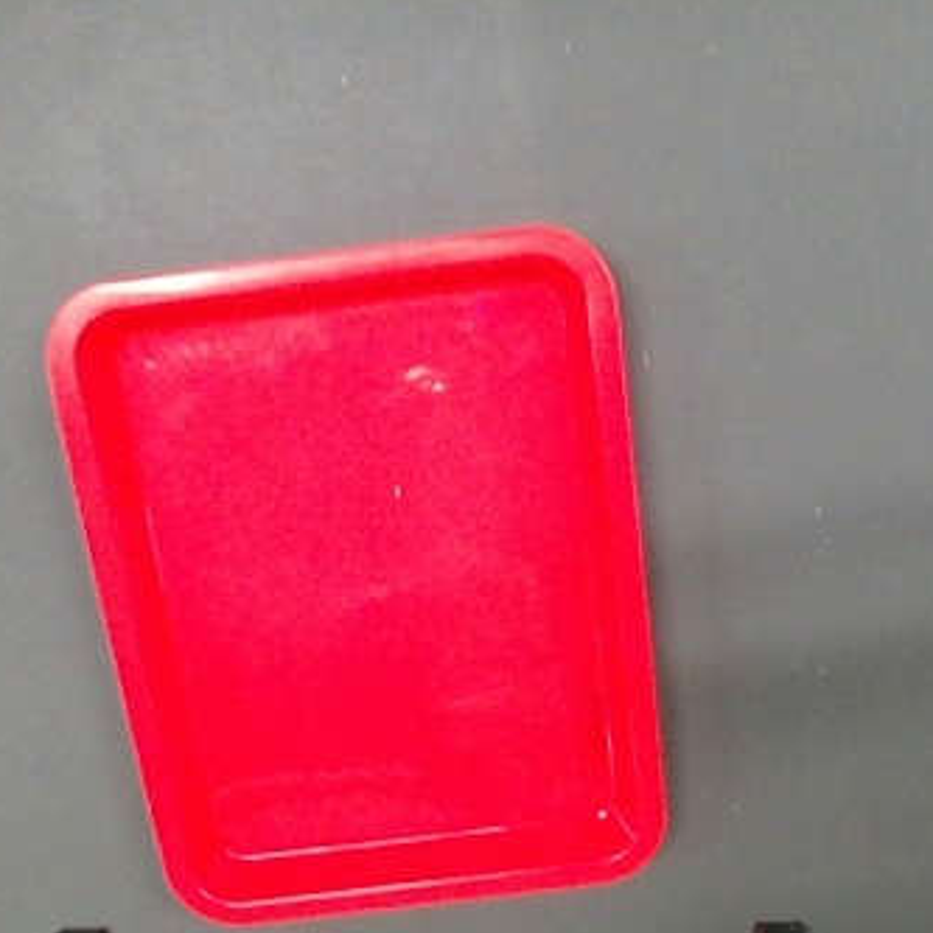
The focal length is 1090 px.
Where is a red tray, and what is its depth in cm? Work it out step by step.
Location: (351, 463)
Endpoints: (324, 257), (400, 903)
Apparent span = sqrt((400 - 324)^2 + (903 - 257)^2) = 650 px
True span ≈ 33.3 cm
Depth = focal length * true span / apparent span = 1090 * 33.3 / 650 = 55.8 cm
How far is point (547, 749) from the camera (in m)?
0.58
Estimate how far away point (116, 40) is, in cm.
49.0
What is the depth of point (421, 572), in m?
0.56
